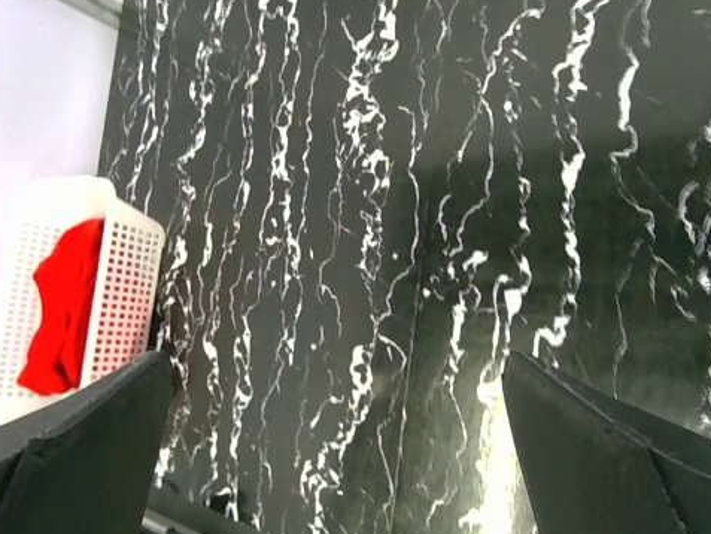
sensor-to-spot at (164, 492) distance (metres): 0.688
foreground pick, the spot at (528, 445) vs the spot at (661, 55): spot at (528, 445)
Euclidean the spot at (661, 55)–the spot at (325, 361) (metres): 0.381
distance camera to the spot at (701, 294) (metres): 0.393
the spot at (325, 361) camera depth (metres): 0.574
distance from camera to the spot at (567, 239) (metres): 0.453
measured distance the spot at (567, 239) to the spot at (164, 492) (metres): 0.544
